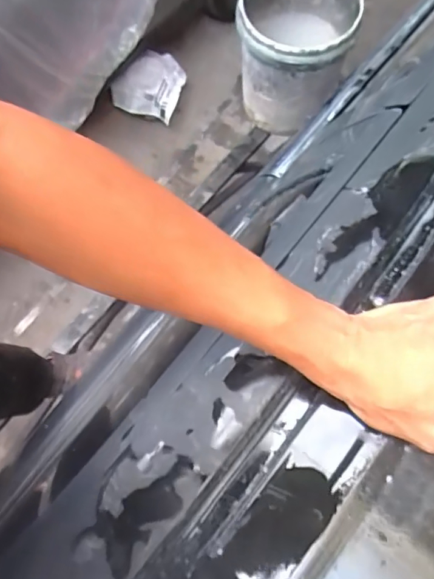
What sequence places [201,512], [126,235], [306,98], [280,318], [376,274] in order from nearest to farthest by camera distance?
1. [126,235]
2. [280,318]
3. [201,512]
4. [376,274]
5. [306,98]

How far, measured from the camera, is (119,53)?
1576 millimetres

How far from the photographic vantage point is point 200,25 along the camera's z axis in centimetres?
203.9

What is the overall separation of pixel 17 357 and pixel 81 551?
77.1 cm

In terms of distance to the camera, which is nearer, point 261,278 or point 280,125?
point 261,278

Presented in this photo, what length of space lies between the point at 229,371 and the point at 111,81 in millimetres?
1725

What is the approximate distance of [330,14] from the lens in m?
1.232

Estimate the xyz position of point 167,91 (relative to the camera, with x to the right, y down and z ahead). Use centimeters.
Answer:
(-19.5, -77.5, 186.6)

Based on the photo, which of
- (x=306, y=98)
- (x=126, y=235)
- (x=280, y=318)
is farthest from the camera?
(x=306, y=98)

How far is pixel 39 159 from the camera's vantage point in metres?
0.255

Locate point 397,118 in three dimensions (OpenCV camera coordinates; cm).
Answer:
(17.6, -16.6, 46.1)

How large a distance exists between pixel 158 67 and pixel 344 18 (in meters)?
0.853

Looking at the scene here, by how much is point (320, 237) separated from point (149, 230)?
7.16 inches

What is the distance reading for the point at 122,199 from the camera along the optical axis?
10.65 inches

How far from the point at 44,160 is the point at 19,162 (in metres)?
0.012

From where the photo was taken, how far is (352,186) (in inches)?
16.80

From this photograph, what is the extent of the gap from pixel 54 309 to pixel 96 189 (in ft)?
5.351

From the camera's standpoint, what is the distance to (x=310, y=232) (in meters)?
0.418

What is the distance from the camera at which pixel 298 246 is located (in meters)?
0.415

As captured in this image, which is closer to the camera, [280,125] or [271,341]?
[271,341]

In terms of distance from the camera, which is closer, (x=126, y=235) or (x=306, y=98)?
(x=126, y=235)

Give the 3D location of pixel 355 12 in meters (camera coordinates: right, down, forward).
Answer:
(0.350, -0.702, 1.194)

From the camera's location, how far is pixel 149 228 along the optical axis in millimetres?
277
